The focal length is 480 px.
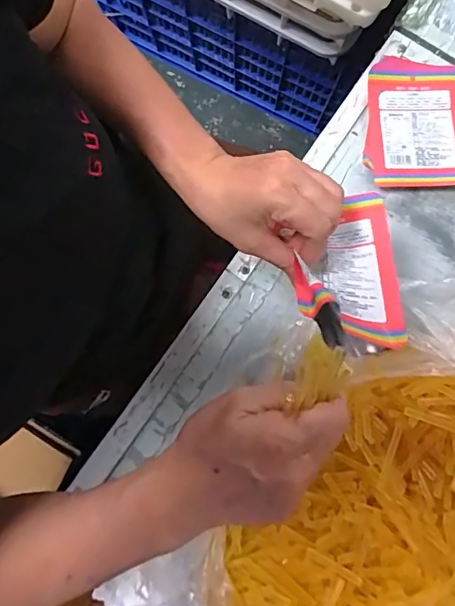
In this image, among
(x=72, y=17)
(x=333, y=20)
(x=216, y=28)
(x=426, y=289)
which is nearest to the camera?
(x=72, y=17)

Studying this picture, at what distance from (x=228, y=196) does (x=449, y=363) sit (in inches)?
10.14

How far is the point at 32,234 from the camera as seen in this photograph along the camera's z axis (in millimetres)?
353

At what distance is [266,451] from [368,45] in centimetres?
73.4

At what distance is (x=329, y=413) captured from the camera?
1.133 ft

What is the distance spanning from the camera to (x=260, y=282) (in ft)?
1.73

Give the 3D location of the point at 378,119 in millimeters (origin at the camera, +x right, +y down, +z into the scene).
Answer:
(174, -213, 507)

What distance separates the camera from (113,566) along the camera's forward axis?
37.4 centimetres

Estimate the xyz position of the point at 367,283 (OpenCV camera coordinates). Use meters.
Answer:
(0.111, -0.022, 0.385)

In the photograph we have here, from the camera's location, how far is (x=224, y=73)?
1.05 meters

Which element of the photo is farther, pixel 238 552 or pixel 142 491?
pixel 238 552

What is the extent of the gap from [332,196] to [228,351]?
228 millimetres

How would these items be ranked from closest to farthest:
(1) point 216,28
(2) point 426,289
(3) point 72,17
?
(3) point 72,17 < (2) point 426,289 < (1) point 216,28

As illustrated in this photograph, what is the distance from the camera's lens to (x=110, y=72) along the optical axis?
14.49 inches

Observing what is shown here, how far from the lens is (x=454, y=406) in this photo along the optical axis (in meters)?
0.47

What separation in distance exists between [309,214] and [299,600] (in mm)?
345

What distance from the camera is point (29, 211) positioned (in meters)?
0.34

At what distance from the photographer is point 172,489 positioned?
355 millimetres

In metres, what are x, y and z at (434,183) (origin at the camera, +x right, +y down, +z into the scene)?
(0.229, -0.136, 0.502)

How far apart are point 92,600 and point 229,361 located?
223 mm

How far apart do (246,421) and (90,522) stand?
122 millimetres

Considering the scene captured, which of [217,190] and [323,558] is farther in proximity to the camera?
[323,558]

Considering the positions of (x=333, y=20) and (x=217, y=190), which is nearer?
(x=217, y=190)
